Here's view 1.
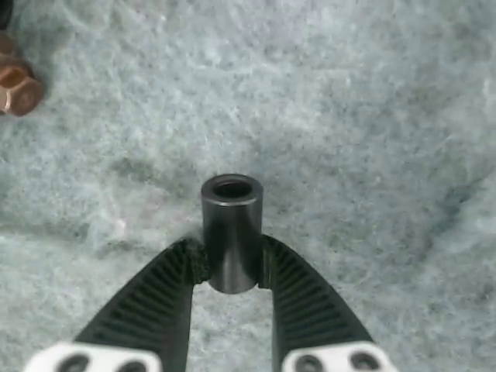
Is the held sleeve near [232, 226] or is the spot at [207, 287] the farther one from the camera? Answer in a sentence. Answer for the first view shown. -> For the held sleeve near [232, 226] versus the spot at [207, 287], the deeper object is the spot at [207, 287].
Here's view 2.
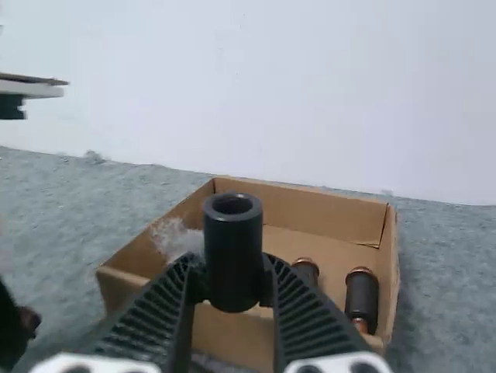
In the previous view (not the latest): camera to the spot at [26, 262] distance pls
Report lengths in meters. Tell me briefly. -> The spot at [26, 262] sits 0.137 meters from the camera.
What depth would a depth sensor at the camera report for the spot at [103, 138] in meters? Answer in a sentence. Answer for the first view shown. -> By my estimate, the spot at [103, 138] is 0.129 meters from the camera.
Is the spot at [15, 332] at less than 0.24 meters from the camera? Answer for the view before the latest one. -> yep
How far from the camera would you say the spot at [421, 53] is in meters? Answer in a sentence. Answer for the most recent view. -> The estimated depth of the spot at [421, 53] from the camera is 0.331 meters.
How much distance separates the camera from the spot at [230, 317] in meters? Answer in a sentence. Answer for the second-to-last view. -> The range from the camera to the spot at [230, 317] is 0.139 meters.
